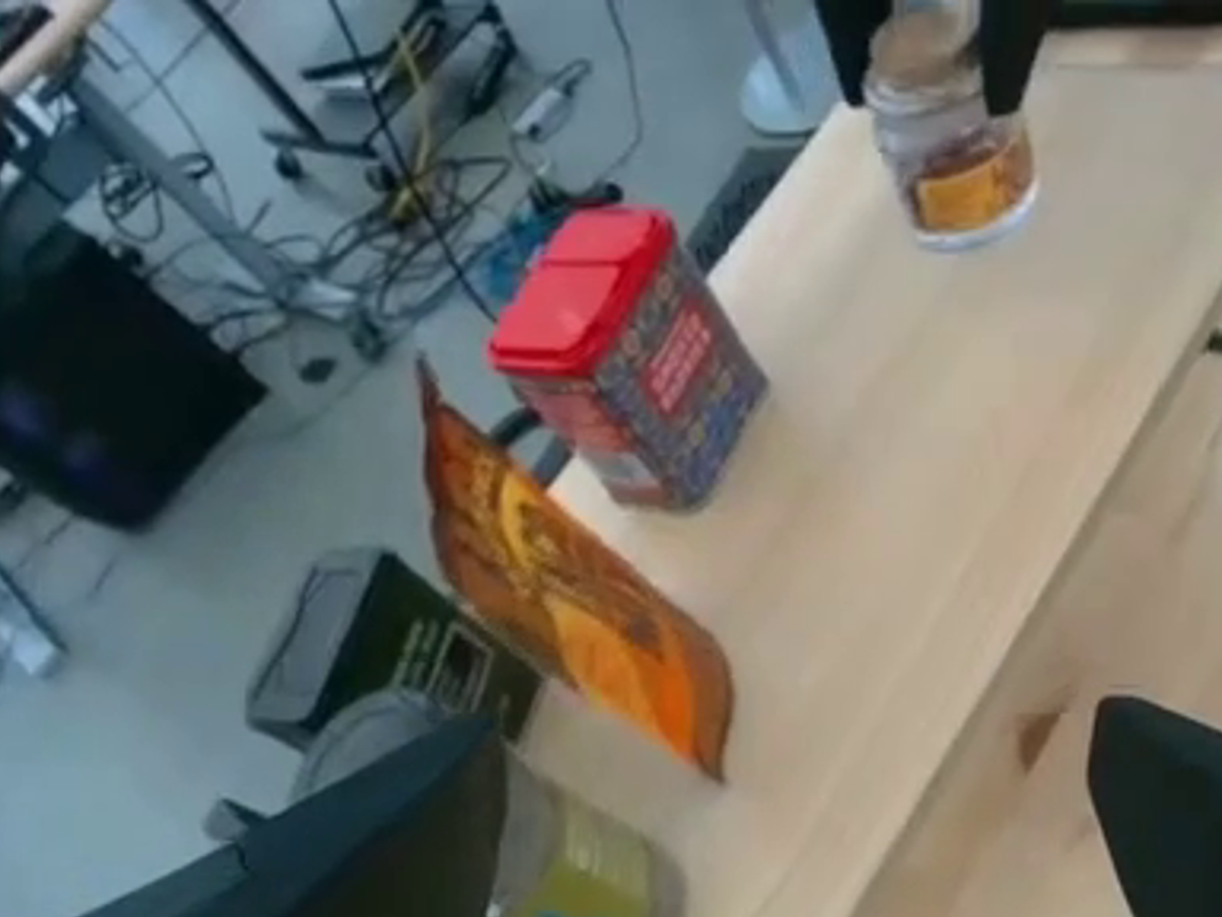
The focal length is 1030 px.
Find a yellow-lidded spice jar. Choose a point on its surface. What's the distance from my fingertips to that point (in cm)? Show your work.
Where the fingertips would meet: at (807, 763), depth ≈ 11.0 cm
Yellow-lidded spice jar: at (962, 160), depth ≈ 27.9 cm
Forward = object depth − fingertip depth = 27.9 − 11.0 = 16.9 cm
Right of the fingertips ≈ 5.8 cm
Down from the fingertips ≈ -13.4 cm
Total distance = √(forward² + right² + down²) = √(16.9² + 5.8² + (-13.4)²) = 22.3 cm
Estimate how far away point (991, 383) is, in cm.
33.1
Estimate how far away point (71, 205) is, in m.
2.11
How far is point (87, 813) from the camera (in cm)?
190.8
